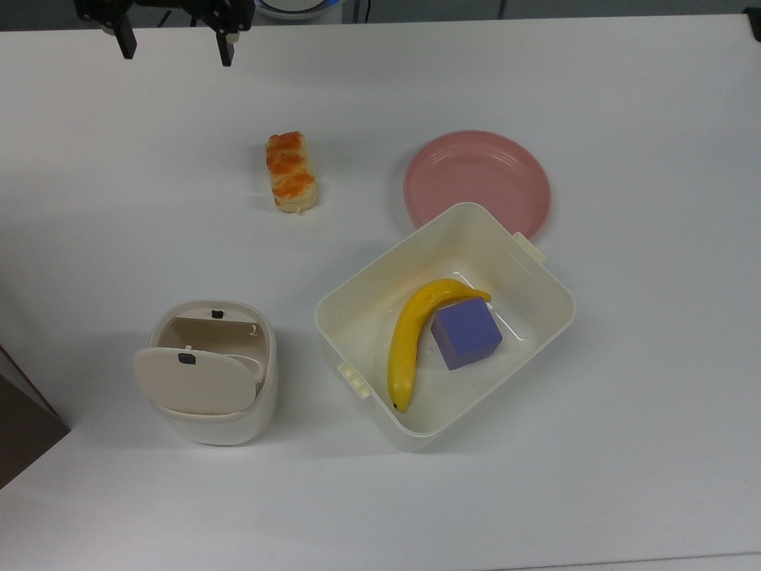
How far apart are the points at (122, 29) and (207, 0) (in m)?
0.090
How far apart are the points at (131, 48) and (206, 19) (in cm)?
9.6
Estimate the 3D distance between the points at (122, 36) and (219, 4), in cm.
9.5
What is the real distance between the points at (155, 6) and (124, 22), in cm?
5.1
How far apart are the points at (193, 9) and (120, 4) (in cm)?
6.1
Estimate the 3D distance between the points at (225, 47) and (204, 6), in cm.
4.5
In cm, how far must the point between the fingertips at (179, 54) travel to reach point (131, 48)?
4.4
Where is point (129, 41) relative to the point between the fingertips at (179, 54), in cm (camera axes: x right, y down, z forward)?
-4.3, -0.9, -0.9
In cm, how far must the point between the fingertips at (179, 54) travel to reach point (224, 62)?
4.7
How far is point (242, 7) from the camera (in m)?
0.583
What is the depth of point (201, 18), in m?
0.591
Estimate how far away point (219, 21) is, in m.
0.599
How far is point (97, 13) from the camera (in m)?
0.611
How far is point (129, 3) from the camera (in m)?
0.586
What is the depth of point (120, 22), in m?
0.624
